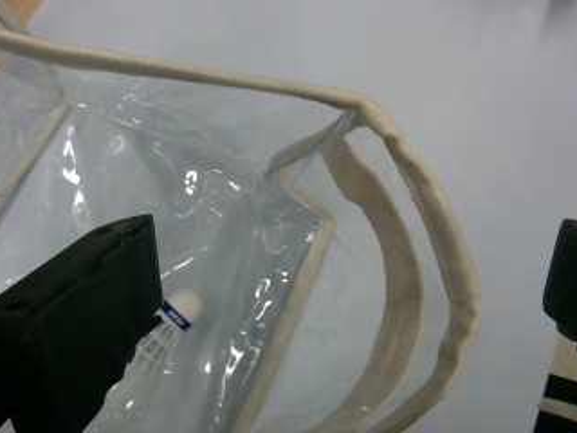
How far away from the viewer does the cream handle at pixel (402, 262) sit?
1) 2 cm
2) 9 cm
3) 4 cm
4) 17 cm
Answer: 4
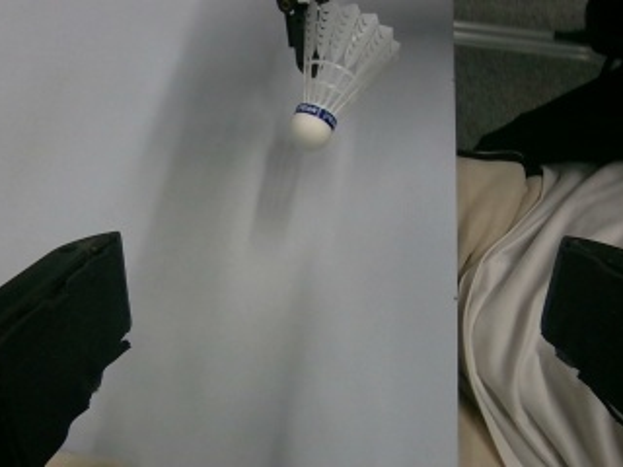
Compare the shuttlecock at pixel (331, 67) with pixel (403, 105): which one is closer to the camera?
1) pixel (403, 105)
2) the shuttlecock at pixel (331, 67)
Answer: 2
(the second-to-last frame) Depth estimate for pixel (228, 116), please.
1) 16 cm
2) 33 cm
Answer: 2
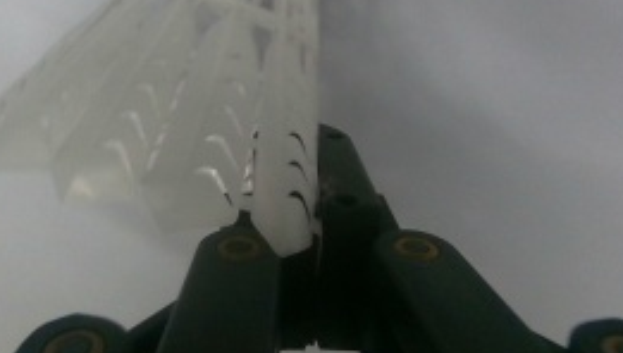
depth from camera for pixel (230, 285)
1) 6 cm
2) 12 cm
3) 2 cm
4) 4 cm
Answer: 1
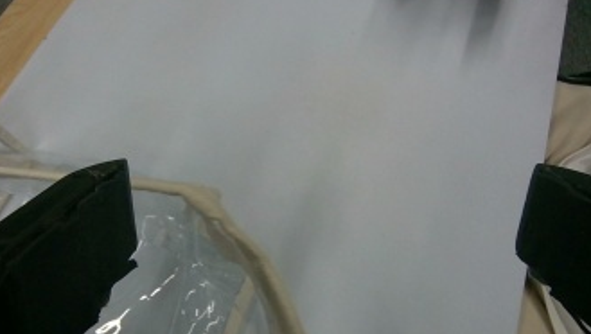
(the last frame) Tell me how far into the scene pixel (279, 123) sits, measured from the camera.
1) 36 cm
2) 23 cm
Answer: 1
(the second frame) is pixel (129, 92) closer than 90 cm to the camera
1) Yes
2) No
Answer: 1
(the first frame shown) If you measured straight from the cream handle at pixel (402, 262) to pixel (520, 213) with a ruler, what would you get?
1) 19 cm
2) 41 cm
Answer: 1
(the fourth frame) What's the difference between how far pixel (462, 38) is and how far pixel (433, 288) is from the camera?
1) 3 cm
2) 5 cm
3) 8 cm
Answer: 3
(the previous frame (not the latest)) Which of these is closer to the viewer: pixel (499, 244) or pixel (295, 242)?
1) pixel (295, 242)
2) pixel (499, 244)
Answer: 1
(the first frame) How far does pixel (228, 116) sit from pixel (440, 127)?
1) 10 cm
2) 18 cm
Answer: 2
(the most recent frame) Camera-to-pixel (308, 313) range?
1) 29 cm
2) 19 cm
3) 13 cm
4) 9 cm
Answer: 1
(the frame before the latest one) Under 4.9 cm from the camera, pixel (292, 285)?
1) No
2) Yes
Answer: 1
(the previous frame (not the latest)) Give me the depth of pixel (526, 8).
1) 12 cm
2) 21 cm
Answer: 1
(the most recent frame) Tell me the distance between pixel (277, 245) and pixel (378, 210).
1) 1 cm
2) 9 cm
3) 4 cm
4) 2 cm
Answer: 2
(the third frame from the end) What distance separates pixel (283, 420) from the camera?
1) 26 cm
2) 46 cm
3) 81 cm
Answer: 1
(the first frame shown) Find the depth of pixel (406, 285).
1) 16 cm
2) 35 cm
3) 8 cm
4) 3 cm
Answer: 1
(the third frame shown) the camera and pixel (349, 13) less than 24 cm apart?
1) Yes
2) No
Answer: 1
